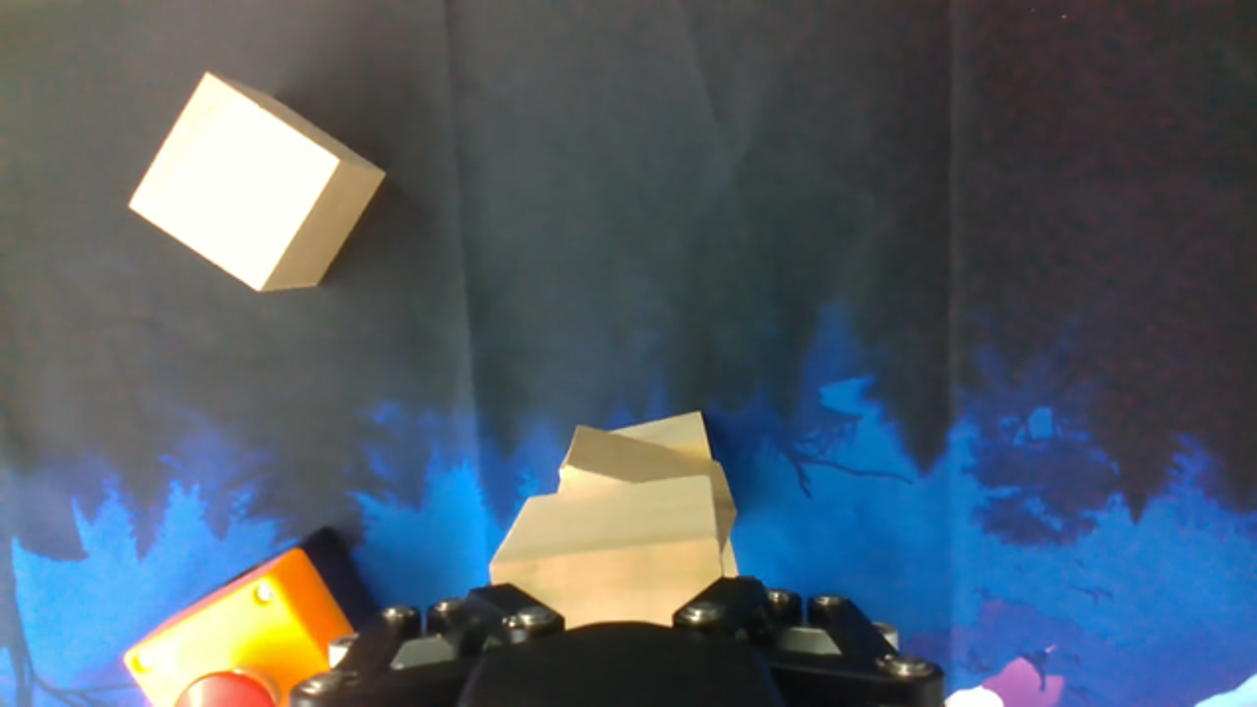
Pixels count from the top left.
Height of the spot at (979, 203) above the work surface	0.0 centimetres
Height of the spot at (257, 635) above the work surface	6.2 centimetres
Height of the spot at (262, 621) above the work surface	6.2 centimetres
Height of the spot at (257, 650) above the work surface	6.2 centimetres
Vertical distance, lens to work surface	39.9 centimetres
